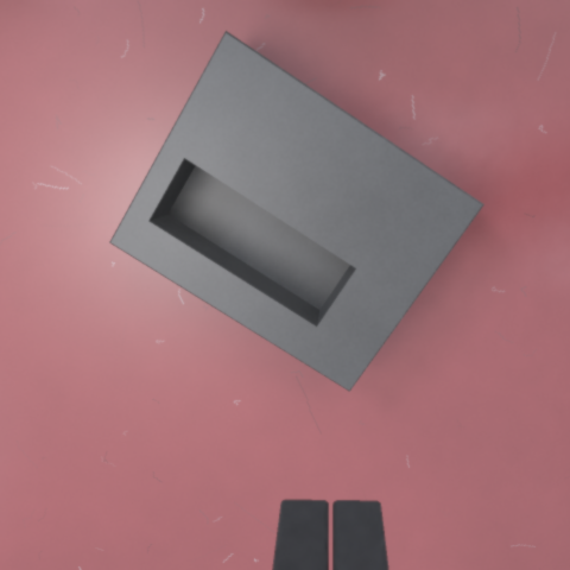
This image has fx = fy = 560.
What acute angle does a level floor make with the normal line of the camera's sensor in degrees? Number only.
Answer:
75
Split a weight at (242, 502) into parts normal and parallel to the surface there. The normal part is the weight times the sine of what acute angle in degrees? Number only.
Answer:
90
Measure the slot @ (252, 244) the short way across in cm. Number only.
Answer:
2
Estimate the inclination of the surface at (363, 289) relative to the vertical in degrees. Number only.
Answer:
90
